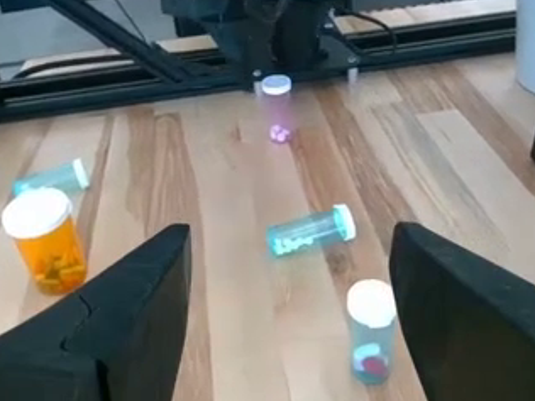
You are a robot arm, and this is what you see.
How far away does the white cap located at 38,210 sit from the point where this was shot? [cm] ~37.6 cm
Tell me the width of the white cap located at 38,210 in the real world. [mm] ~46 mm
